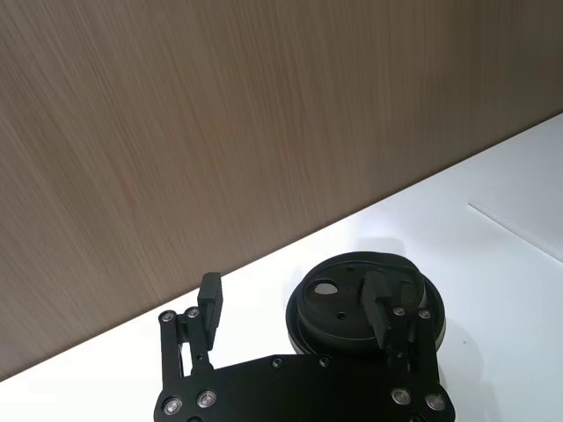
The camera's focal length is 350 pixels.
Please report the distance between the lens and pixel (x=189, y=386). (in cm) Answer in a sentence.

Pixel (x=189, y=386) is at a depth of 11.7 centimeters.

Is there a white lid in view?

No

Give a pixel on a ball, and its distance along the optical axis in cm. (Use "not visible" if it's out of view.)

not visible

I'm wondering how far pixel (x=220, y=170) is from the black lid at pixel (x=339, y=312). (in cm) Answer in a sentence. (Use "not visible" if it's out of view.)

A string stretched from the black lid at pixel (x=339, y=312) to pixel (x=220, y=170) would measure 23.2 centimeters.

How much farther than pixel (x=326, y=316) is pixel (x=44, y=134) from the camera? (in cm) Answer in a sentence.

Relative to the camera, pixel (x=44, y=134) is deeper than pixel (x=326, y=316) by 10.5 centimeters.

